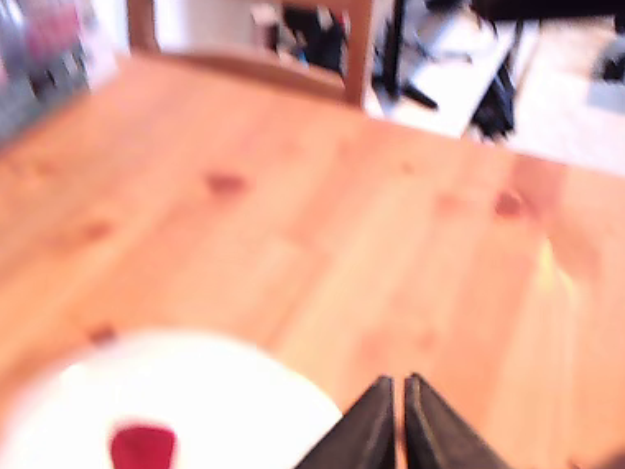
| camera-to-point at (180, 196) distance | 24 in. |
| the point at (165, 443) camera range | 12 in. |
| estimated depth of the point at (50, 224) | 22 in. |
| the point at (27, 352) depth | 19 in. |
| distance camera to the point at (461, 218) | 23 in. |
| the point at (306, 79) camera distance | 34 in. |
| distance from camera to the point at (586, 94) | 89 in. |
